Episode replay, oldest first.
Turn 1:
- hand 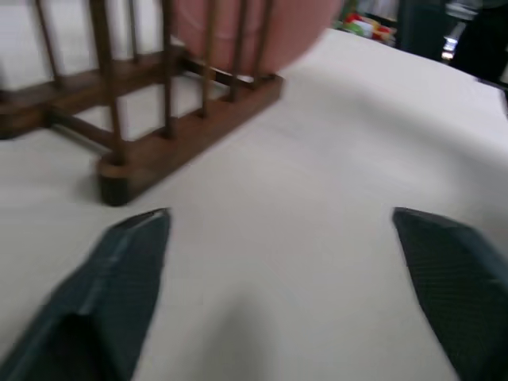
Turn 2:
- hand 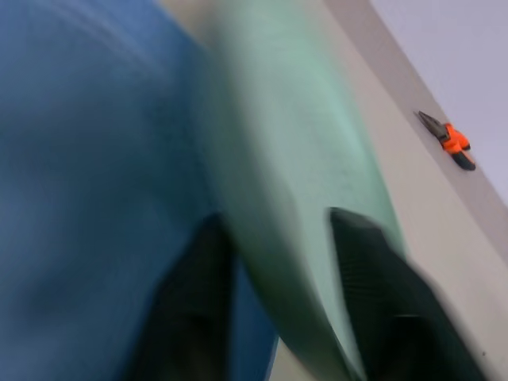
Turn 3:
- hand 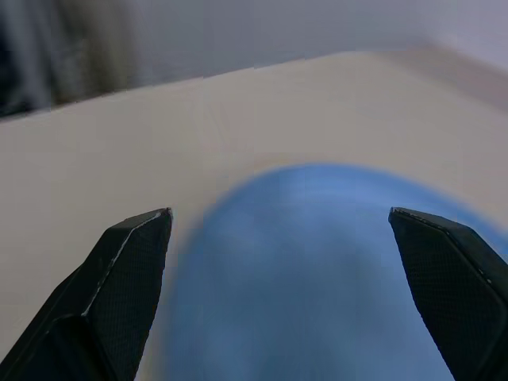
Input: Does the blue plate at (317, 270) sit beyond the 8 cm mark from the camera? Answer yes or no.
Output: Yes
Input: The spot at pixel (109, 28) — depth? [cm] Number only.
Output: 89.4
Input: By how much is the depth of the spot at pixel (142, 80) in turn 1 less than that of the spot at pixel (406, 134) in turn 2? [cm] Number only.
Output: 10.7
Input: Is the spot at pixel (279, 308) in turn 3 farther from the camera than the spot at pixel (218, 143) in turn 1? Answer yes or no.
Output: No
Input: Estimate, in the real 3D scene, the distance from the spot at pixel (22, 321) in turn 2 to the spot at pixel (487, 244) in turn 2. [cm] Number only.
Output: 51.6
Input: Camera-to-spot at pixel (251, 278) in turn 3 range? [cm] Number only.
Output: 15.3
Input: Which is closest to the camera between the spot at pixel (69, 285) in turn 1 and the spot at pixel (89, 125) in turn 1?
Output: spot at pixel (69, 285) in turn 1
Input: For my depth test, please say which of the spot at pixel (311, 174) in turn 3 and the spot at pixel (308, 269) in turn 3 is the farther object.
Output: spot at pixel (311, 174) in turn 3
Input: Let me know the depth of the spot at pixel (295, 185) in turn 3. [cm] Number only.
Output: 20.1
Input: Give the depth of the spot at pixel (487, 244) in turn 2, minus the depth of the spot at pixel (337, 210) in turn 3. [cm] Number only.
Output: 23.0
